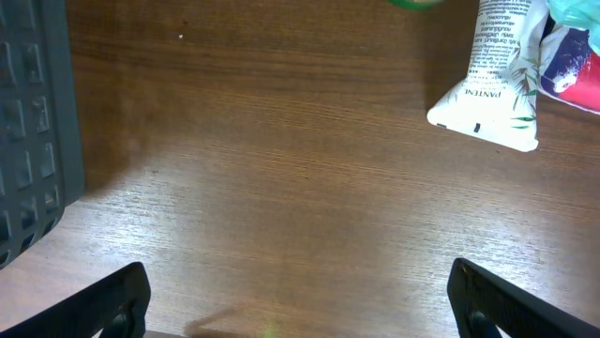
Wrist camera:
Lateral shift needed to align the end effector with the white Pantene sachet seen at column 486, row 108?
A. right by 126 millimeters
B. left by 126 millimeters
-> A.
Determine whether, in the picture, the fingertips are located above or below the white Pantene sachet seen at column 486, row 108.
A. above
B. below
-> B.
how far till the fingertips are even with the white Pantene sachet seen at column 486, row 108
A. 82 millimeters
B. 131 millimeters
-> B.
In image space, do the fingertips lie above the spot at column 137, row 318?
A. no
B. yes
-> B.
